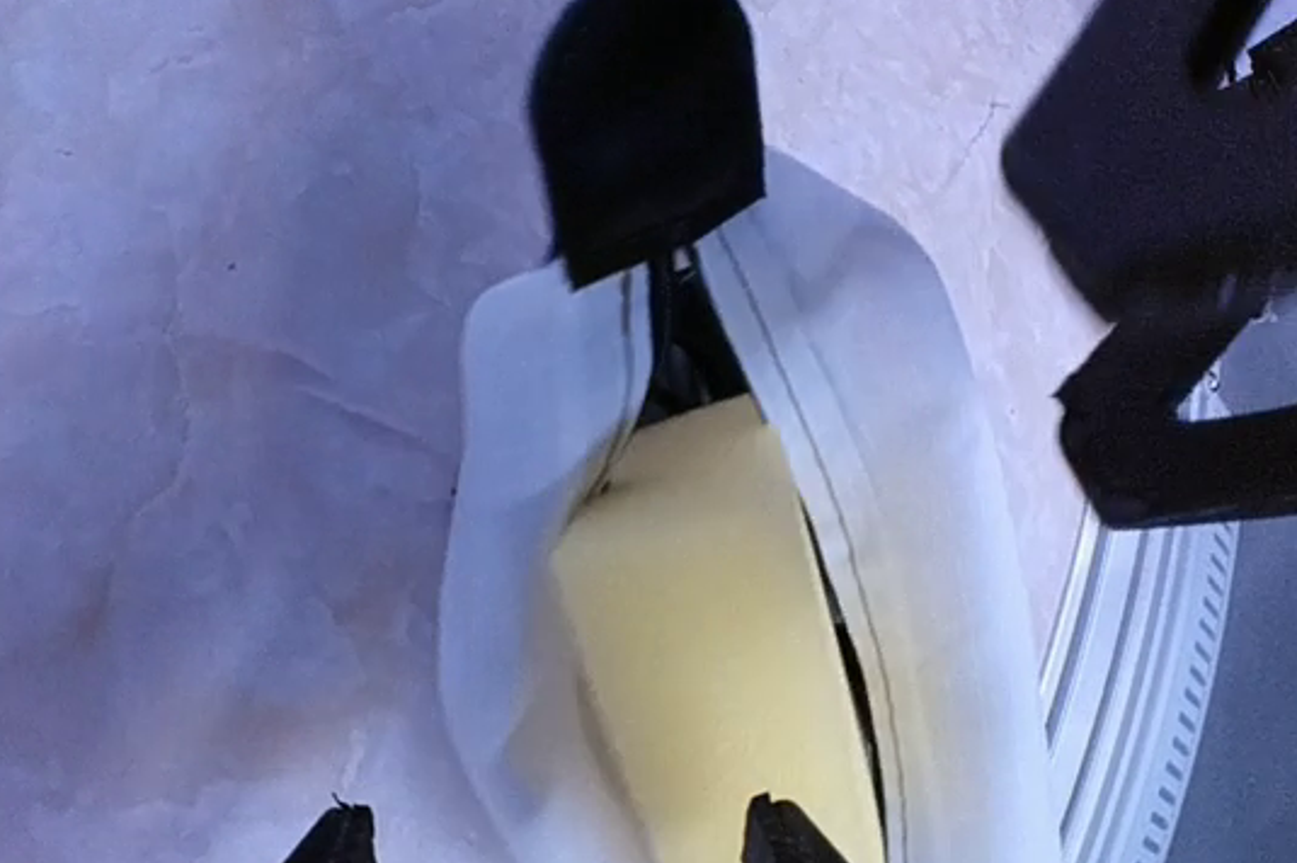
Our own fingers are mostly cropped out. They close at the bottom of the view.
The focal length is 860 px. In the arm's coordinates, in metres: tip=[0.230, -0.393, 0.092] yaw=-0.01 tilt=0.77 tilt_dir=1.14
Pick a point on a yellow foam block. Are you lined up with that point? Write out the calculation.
Yellow foam block: pixel (689, 583)
Where the gripper would land, going straight down: (413, 750)
Error right in the picture: about 0.027 m
Error up in the picture: about 0.033 m
Picture right, in the arm's axes = (cos(yaw), sin(yaw)) = (cos(-0.01), sin(-0.01)) = (1.000, -0.010)
Picture up, in the arm's axes = (-sin(yaw), cos(yaw)) = (0.010, 1.000)
Move = error right * picture right + error up * picture up = 0.027 * (1.000, -0.010) + 0.033 * (0.010, 1.000) = (0.027, 0.033) m
Goal = tip + move = (0.230, -0.393) + (0.027, 0.033) = (0.257, -0.360) m
Length of the move = sqrt(0.027^2 + 0.033^2) = 0.043 m
Lined up (within 0.02 m)? 0.043 >= 0.02, so no
